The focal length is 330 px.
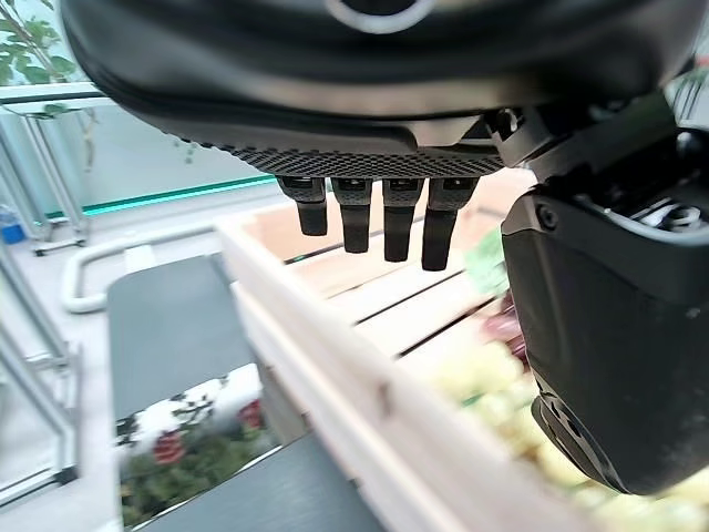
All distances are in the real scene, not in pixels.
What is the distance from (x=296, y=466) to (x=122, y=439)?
0.156 meters

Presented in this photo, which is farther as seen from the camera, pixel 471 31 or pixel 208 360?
pixel 208 360

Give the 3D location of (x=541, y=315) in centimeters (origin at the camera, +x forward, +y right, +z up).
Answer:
(7.9, 4.0, -0.9)

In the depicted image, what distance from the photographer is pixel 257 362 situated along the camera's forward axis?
1.143 feet

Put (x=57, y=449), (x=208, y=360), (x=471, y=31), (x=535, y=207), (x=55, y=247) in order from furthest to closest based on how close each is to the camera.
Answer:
(x=55, y=247)
(x=57, y=449)
(x=208, y=360)
(x=535, y=207)
(x=471, y=31)

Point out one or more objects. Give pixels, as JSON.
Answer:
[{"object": "green grapes", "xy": [499, 400]}]

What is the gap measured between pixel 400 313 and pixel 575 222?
0.329 m

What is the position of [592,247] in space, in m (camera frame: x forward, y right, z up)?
(0.062, 0.040, 0.005)

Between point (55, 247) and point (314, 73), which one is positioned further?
point (55, 247)

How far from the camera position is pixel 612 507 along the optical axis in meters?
0.162

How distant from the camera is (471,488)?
138mm

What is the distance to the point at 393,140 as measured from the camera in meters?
0.063

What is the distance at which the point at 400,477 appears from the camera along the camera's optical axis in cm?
18.9

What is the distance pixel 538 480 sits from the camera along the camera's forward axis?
0.111 meters

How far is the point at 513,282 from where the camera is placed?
84 mm

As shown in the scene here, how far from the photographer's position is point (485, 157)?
0.078 metres

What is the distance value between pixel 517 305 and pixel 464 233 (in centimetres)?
45.6

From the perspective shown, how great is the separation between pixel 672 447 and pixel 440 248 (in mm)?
98
